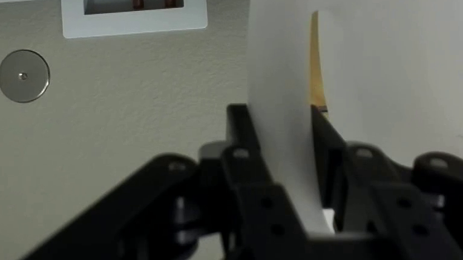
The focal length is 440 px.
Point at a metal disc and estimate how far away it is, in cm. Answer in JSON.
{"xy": [22, 74], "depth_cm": 81.7}
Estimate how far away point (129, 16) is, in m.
0.812
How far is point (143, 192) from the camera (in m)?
0.107
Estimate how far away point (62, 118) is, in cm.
81.6
